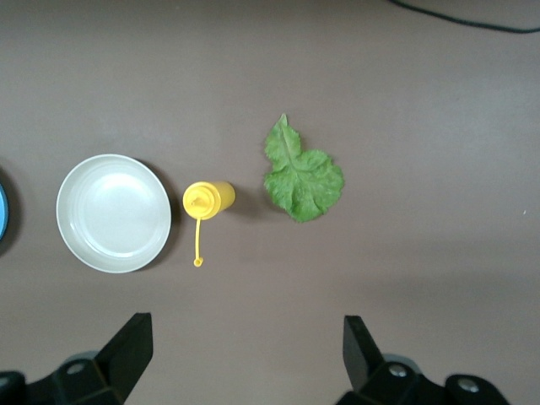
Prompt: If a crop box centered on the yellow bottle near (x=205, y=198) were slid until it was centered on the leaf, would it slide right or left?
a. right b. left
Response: a.

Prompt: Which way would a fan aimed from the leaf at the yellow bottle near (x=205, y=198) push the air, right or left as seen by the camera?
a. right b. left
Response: b.

